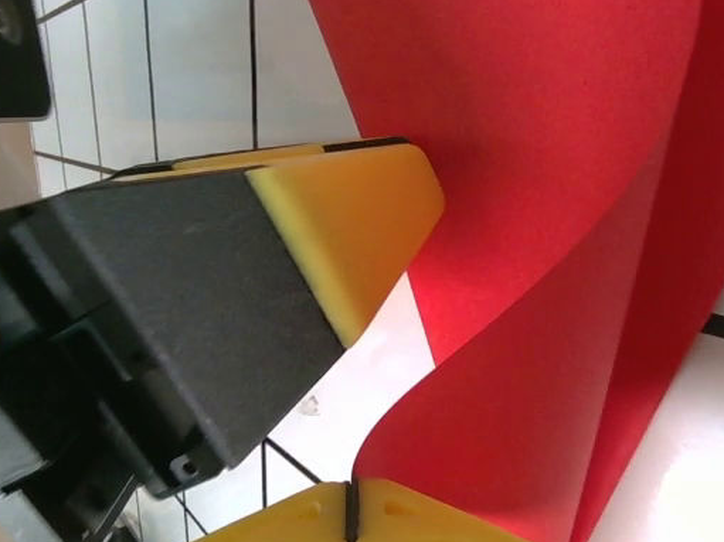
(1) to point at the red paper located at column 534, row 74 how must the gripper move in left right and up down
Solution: right by 0.037 m and up by 0.064 m
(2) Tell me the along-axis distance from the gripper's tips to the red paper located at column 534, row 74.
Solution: 0.053 m
